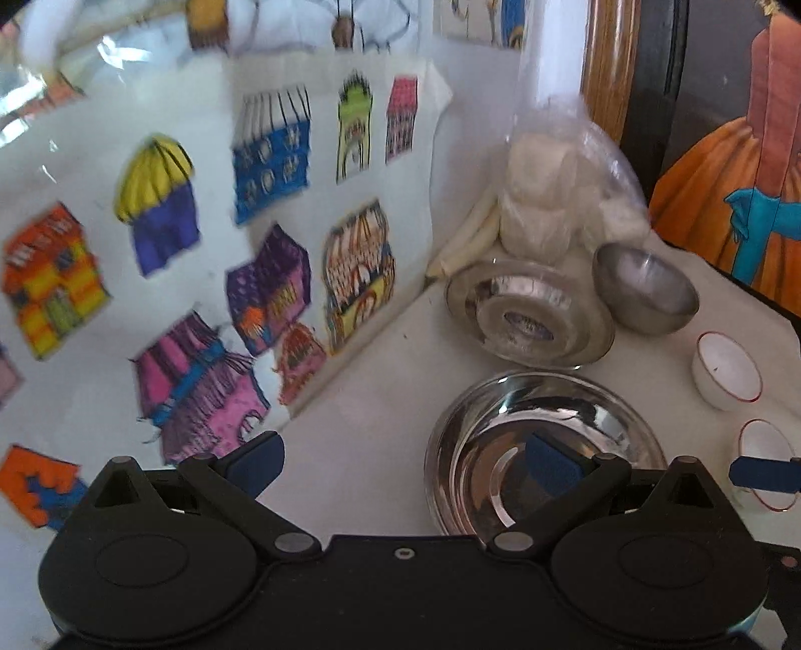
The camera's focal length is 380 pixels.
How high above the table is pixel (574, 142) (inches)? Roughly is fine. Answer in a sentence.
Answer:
Pixel (574, 142) is 6 in above the table.
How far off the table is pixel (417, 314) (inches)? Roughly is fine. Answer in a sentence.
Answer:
Measured up from the table, pixel (417, 314) is at 0 in.
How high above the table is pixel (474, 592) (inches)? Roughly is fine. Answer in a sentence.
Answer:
Pixel (474, 592) is 6 in above the table.
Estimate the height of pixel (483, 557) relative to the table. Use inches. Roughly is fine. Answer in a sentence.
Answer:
Measured up from the table, pixel (483, 557) is at 6 in.
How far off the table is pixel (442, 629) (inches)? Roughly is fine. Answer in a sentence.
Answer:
Pixel (442, 629) is 7 in above the table.
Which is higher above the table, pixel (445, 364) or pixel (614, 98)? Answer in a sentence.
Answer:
The one that's higher is pixel (614, 98).
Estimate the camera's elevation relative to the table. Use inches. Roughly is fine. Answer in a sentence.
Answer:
The lens's height over the table is 9 in.
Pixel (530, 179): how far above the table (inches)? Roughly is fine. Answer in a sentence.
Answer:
Pixel (530, 179) is 4 in above the table.
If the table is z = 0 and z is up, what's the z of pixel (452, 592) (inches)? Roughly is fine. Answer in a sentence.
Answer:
Relative to the table, the height of pixel (452, 592) is 6 in.
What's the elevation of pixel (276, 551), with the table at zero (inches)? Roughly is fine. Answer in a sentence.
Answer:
Pixel (276, 551) is 6 in above the table.
